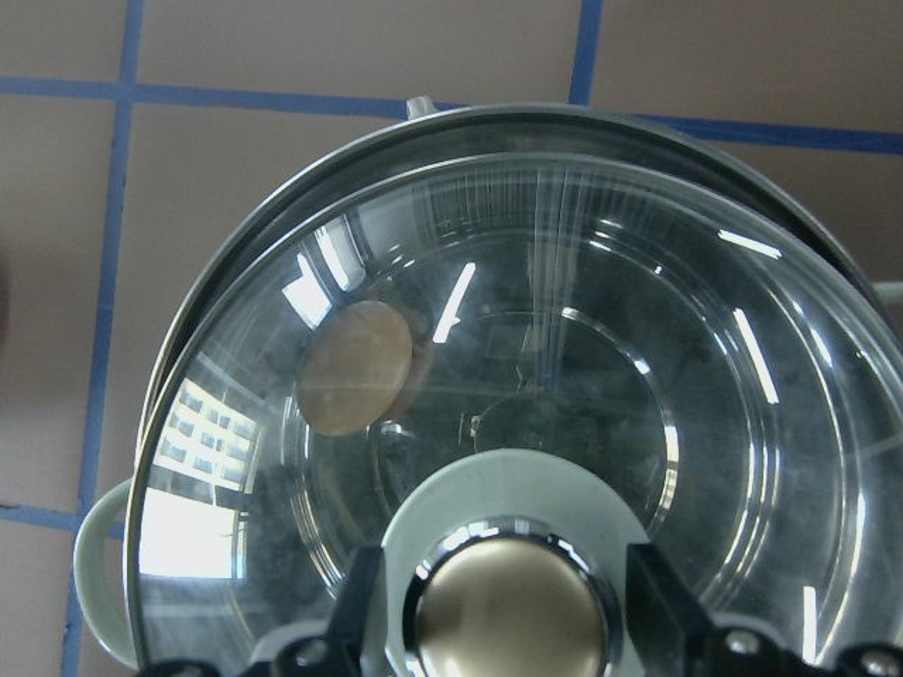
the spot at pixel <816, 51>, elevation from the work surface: 0 millimeters
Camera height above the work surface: 327 millimeters
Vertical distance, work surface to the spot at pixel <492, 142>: 134 millimeters
